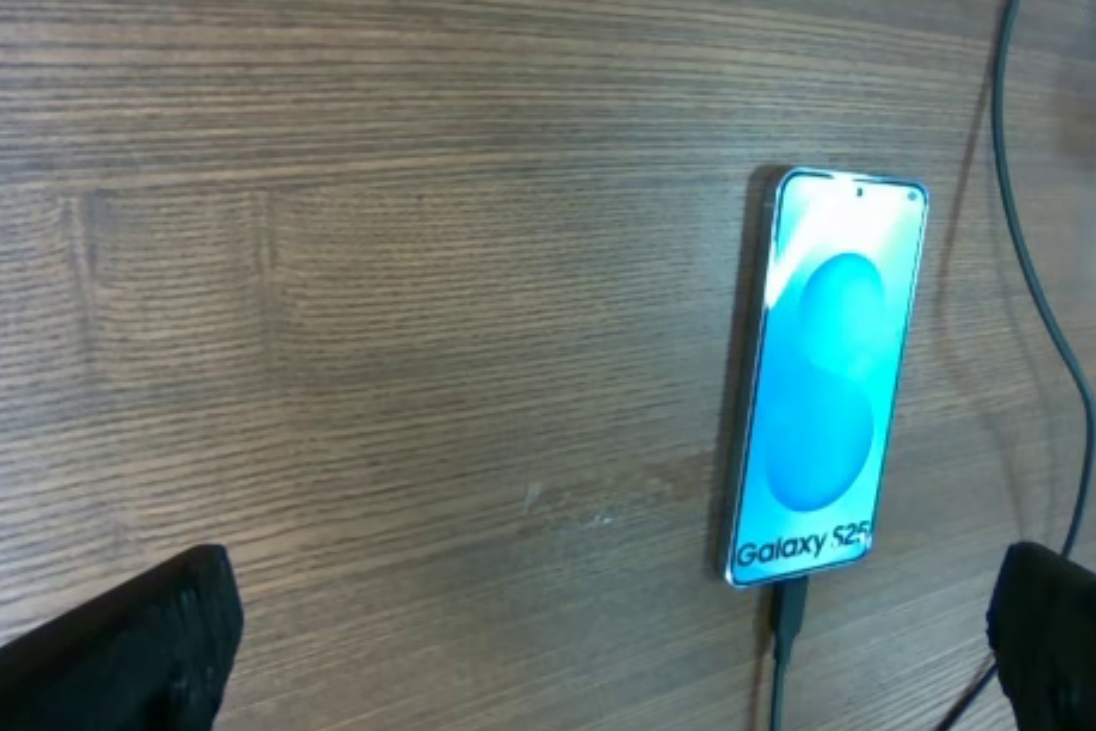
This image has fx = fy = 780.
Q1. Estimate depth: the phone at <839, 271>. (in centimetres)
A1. The camera is 26.3 cm from the phone at <839, 271>.

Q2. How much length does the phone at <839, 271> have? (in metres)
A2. I make the phone at <839, 271> about 0.145 m.

